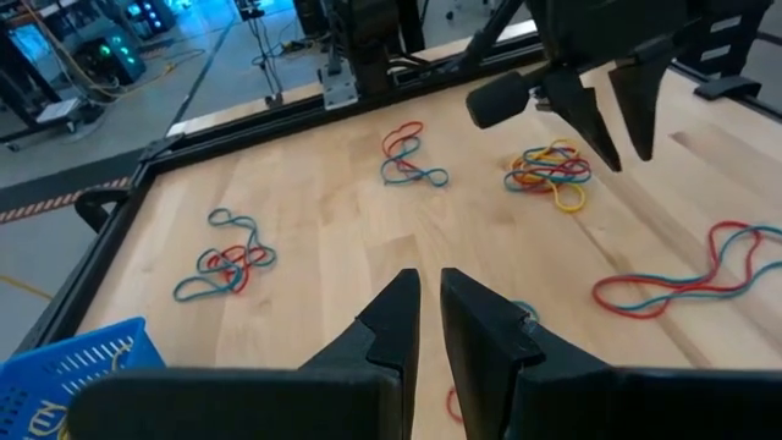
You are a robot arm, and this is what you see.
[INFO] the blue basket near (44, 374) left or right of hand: Left
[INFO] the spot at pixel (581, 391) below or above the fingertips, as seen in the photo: Below
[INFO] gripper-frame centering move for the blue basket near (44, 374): Left by 28 centimetres, down by 16 centimetres
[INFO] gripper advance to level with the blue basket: 15 centimetres
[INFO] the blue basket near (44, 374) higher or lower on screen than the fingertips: Lower
